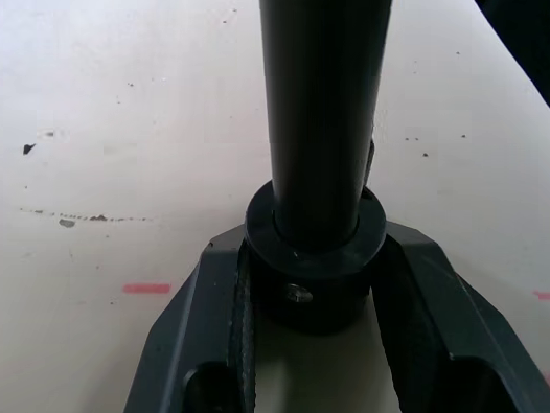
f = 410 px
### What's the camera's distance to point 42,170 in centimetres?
12.1

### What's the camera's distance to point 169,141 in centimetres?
13.0

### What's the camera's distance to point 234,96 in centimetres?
14.6

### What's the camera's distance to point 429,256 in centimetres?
7.4

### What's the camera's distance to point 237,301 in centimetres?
6.8

